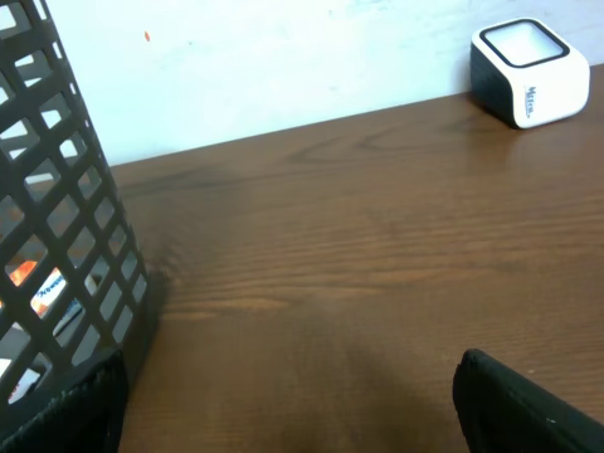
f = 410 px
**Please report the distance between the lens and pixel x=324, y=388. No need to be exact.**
Somewhere near 26 cm.

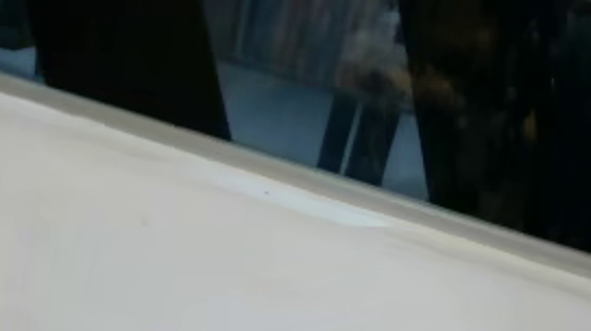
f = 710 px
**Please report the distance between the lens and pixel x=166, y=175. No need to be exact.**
Somewhere near 71 cm.

